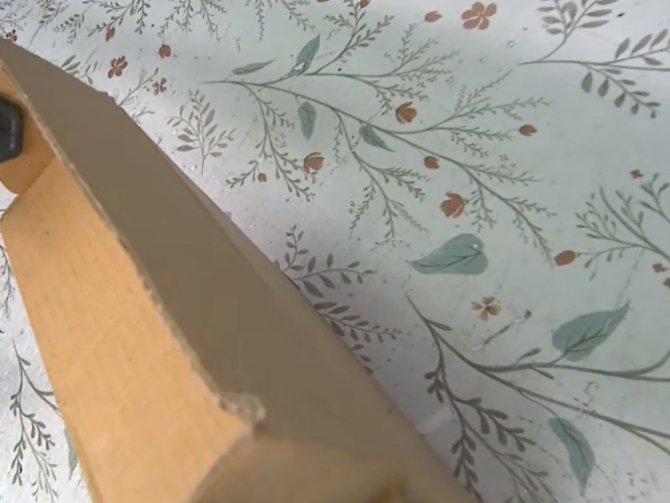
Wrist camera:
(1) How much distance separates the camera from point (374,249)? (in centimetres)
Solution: 31.2 cm
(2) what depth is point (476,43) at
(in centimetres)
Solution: 33.4 cm
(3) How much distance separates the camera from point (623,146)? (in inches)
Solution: 11.7 in
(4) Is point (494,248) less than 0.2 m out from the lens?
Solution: no
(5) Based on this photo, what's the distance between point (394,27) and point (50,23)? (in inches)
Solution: 10.9 in
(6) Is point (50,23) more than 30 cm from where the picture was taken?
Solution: yes
